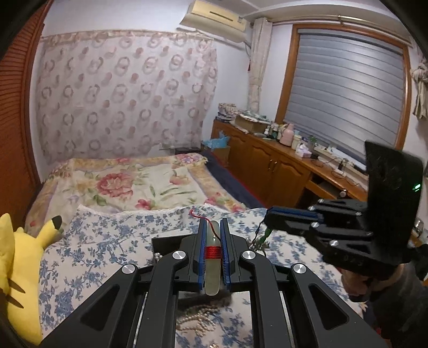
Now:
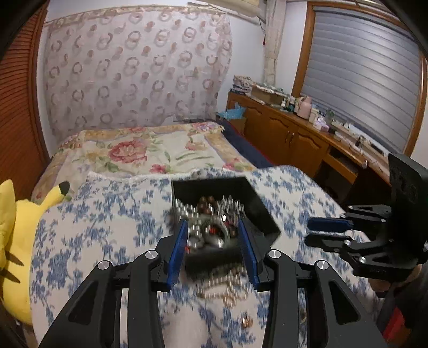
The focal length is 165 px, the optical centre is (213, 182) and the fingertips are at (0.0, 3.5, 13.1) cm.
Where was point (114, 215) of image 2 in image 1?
[106, 261]
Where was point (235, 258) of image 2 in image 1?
[204, 301]
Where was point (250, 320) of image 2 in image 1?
[216, 346]
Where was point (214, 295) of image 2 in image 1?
[188, 327]
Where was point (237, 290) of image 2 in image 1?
[206, 324]
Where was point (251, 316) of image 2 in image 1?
[217, 343]
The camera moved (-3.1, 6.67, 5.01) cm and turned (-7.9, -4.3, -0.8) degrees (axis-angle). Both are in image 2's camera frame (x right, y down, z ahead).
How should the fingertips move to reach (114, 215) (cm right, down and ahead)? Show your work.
In image 1: (106, 261)
Lens distortion: too large to triangulate
Estimated depth: about 24.3 cm
Right of the camera: about -17.1 cm
Down from the camera: about 5.7 cm
Offset = (right, down, depth) - fingertips = (-17.1, 5.7, 24.3) - (0.0, 3.5, 13.1) = (-17.1, 2.2, 11.2) cm
Would the fingertips close on that exact spot? no
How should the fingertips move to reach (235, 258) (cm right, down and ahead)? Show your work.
In image 1: (204, 301)
Lens distortion: too large to triangulate
Estimated depth: about 20.5 cm
Right of the camera: about 2.9 cm
Down from the camera: about 10.4 cm
Offset = (right, down, depth) - fingertips = (2.9, 10.4, 20.5) - (0.0, 3.5, 13.1) = (2.9, 6.9, 7.4) cm
Would the fingertips close on that exact spot? no
